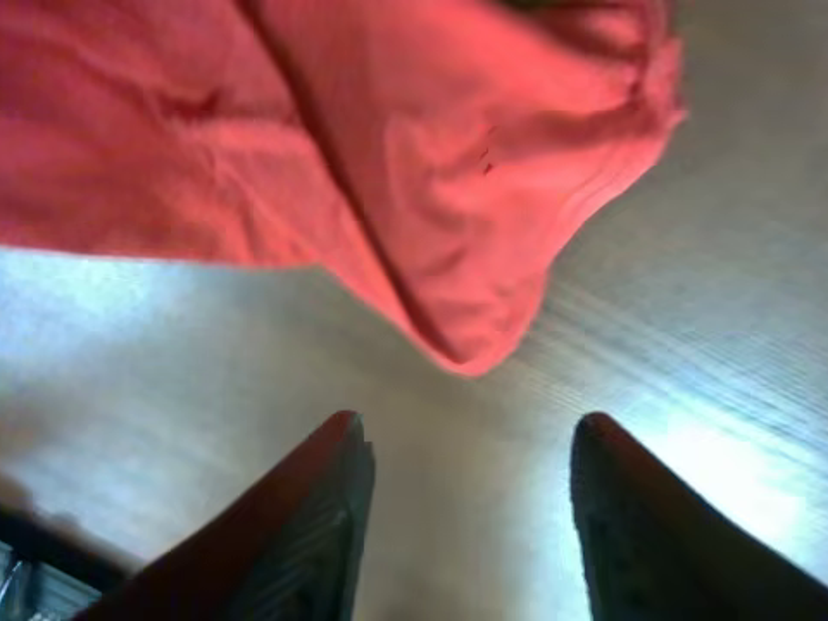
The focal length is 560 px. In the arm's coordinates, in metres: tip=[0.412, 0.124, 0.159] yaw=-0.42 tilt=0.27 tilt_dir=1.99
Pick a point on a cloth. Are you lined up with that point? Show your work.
Cloth: pixel (392, 140)
Spot straight below the gripper: (548, 295)
Offset right in the image ≈ -0.069 m
Offset up in the image ≈ 0.068 m
Image right, in the arm's axes = (cos(yaw), sin(yaw)) = (cos(-0.42), sin(-0.42)) = (0.913, -0.408)
Image up, in the arm's axes = (-sin(yaw), cos(yaw)) = (0.408, 0.913)
Move = offset right · image right + offset up · image up = -0.069 · (0.913, -0.408) + 0.068 · (0.408, 0.913) = (-0.035, 0.090) m
New position = tip + move = (0.412, 0.124) + (-0.035, 0.090) = (0.377, 0.214) m
Distance to move = √((-0.035)² + 0.090²) = 0.097 m
Lined up (within 0.02 m)? 0.097 ≥ 0.02, so no
